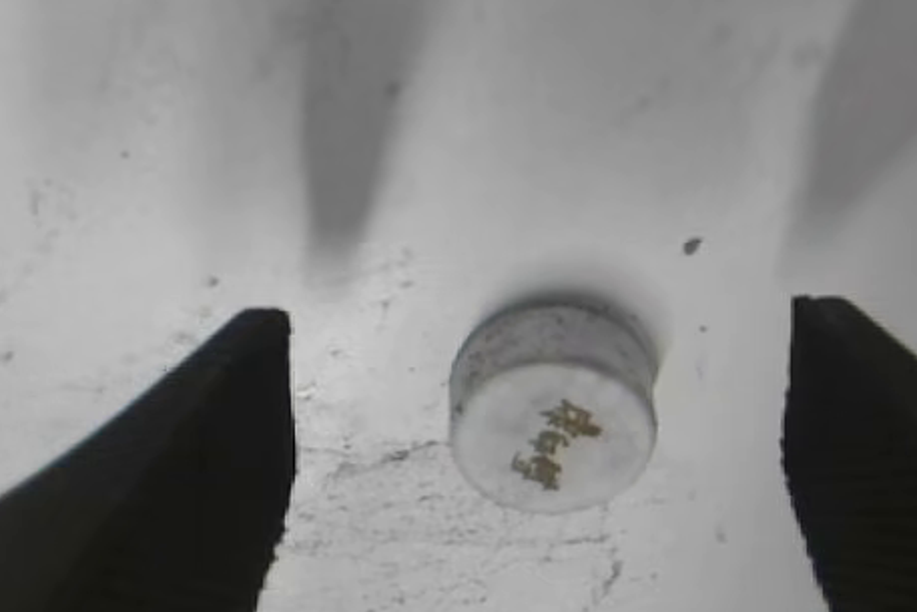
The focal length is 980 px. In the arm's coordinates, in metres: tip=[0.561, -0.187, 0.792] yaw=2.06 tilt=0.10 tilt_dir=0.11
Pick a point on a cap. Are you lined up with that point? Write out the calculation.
Cap: at (552, 404)
Spot straight below the gripper: (548, 325)
Offset right in the image: about 0.001 m
Offset up in the image: about -0.009 m
Image right, in the arm's axes = (cos(yaw), sin(yaw)) = (cos(2.06), sin(2.06)) = (-0.470, 0.883)
Image up, in the arm's axes = (-sin(yaw), cos(yaw)) = (-0.883, -0.470)
Move = offset right * image right + offset up * image up = 0.001 * (-0.470, 0.883) + (-0.009) * (-0.883, -0.470) = (0.007, 0.005) m
Goal = tip + move = (0.561, -0.187) + (0.007, 0.005) = (0.568, -0.182) m
Length of the move = sqrt(0.007^2 + 0.005^2) = 0.009 m
Lined up (within 0.02 m)? 0.009 < 0.02, so yes
